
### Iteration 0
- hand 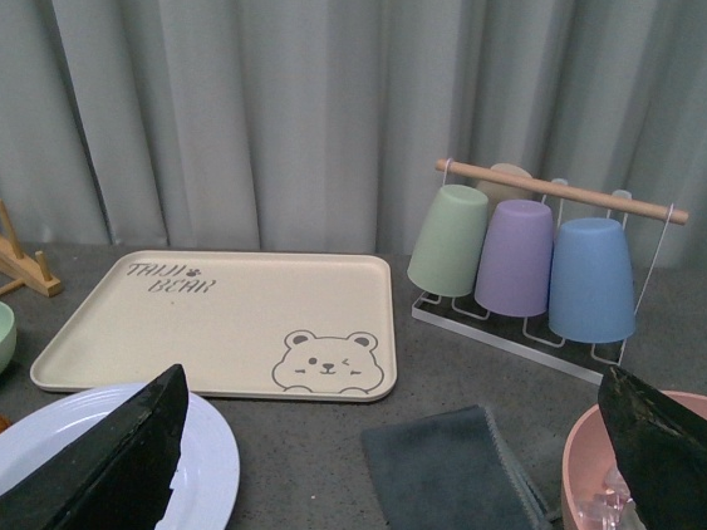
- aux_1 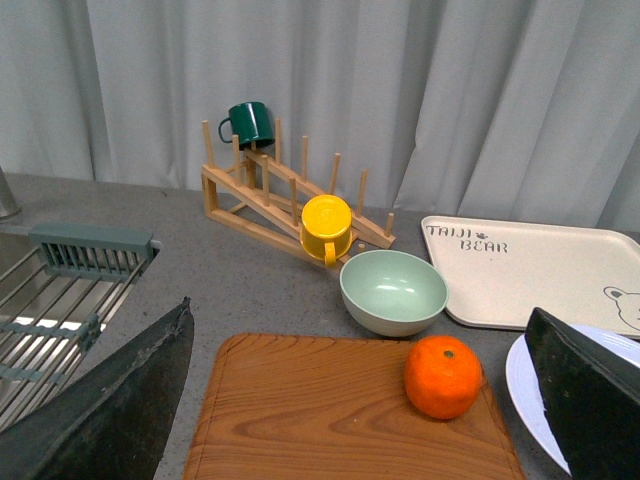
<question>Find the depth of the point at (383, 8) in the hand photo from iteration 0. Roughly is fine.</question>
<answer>The depth is 594 millimeters.</answer>

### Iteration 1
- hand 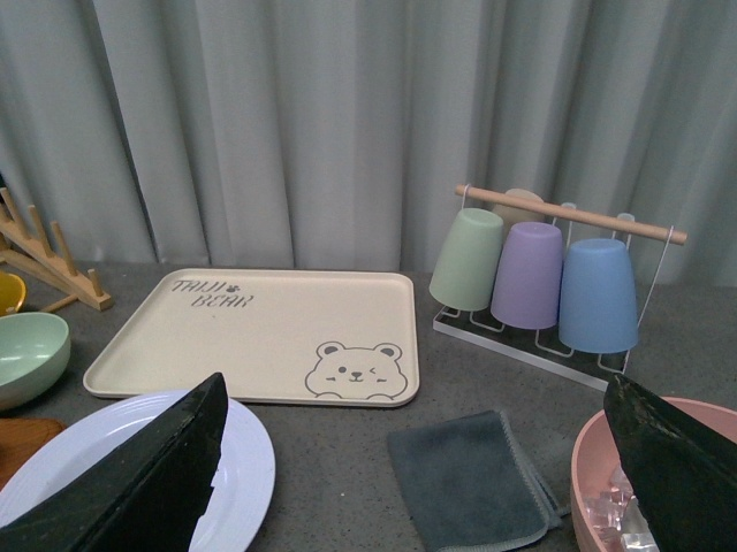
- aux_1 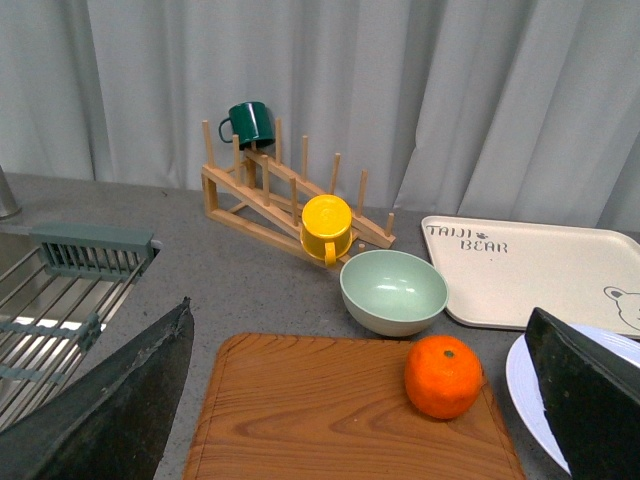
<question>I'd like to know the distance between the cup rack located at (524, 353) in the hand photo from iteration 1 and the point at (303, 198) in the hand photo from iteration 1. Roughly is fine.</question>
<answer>Close to 385 millimeters.</answer>
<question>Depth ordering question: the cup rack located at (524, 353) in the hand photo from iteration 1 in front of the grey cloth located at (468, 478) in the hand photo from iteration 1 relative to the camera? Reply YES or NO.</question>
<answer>NO.</answer>

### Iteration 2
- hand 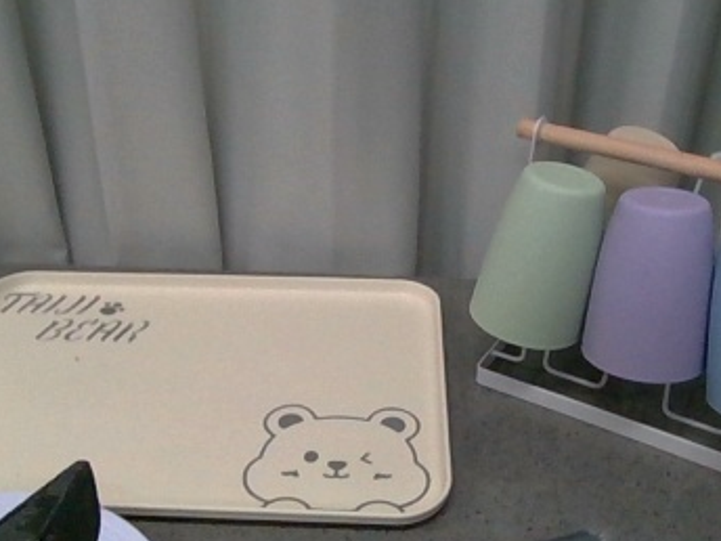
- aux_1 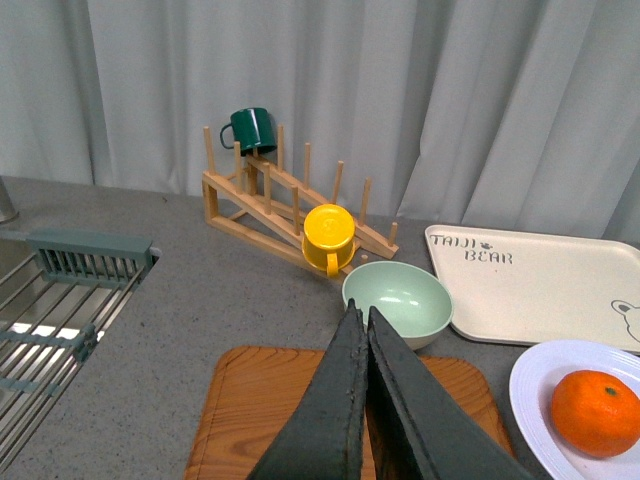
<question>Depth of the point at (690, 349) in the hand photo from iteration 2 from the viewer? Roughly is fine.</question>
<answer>The point at (690, 349) in the hand photo from iteration 2 sits about 497 millimeters away.</answer>
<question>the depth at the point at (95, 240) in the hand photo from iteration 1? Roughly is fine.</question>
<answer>Roughly 743 millimeters.</answer>
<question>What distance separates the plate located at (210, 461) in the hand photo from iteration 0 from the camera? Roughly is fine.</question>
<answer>I'd estimate 392 millimeters.</answer>
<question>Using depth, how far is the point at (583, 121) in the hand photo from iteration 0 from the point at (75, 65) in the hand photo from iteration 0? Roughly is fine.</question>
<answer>It's about 647 millimeters.</answer>
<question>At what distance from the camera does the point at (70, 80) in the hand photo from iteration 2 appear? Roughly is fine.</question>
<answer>687 millimeters from the camera.</answer>
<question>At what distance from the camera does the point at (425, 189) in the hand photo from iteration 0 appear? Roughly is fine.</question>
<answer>Looks like 696 millimeters.</answer>
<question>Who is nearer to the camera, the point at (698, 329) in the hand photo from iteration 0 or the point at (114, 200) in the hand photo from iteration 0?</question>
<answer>The point at (698, 329) in the hand photo from iteration 0 is in front.</answer>
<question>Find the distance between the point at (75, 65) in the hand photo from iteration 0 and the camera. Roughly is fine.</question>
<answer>It's roughly 599 millimeters from the lens.</answer>
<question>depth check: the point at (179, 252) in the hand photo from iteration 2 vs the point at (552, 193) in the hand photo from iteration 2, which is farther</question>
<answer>The point at (179, 252) in the hand photo from iteration 2 is the farther one.</answer>
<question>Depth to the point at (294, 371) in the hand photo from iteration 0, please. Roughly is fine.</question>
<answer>The camera is 519 millimeters from the point at (294, 371) in the hand photo from iteration 0.</answer>
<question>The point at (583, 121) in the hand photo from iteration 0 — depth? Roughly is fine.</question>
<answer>It's 660 millimeters away.</answer>
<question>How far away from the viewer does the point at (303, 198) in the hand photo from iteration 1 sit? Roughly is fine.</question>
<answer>Around 695 millimeters.</answer>
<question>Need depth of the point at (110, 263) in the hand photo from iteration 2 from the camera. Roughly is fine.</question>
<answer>Close to 764 millimeters.</answer>
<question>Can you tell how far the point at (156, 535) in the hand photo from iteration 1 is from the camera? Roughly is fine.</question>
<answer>About 73 millimeters from the camera.</answer>
